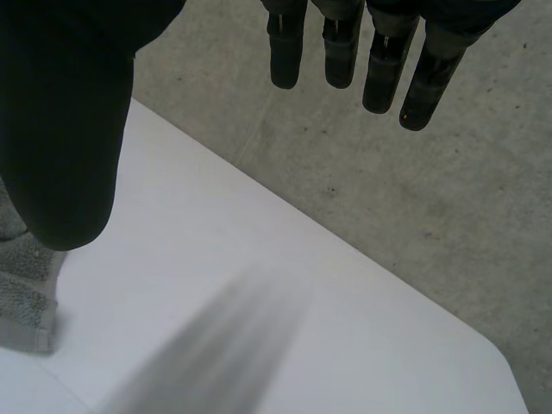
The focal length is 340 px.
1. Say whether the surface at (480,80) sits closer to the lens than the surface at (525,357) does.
yes
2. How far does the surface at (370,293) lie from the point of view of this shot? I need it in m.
roughly 0.57 m
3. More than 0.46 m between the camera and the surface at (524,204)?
yes
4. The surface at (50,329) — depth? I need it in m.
roughly 0.25 m
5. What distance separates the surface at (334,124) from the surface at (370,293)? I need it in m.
roughly 0.32 m
